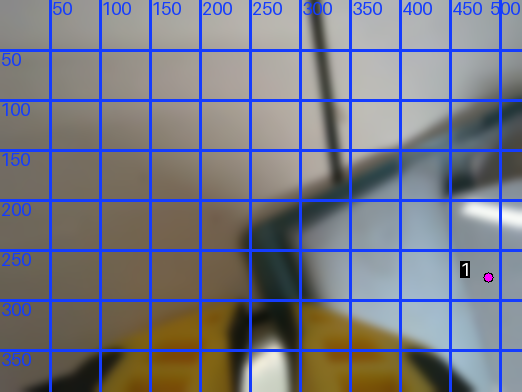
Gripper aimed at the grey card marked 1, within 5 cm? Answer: No
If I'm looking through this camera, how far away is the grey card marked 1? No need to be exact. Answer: 11 cm
